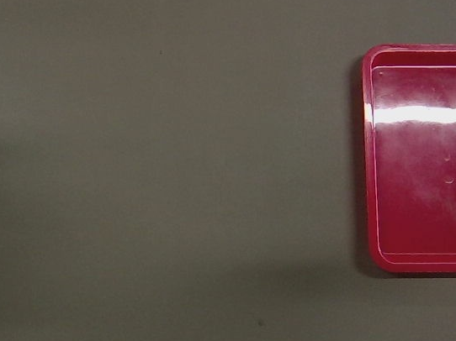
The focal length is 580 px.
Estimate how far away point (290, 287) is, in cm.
84.0
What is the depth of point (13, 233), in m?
0.850
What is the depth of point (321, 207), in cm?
85.2
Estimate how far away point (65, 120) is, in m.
0.872
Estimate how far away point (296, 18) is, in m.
0.882
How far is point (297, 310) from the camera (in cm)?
84.0
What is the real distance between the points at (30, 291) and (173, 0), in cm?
48.9
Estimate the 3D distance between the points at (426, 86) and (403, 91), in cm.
3.6
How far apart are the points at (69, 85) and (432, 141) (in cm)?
54.9
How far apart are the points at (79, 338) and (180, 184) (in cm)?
26.8
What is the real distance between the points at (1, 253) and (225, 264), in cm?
32.9
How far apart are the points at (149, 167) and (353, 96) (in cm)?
32.7
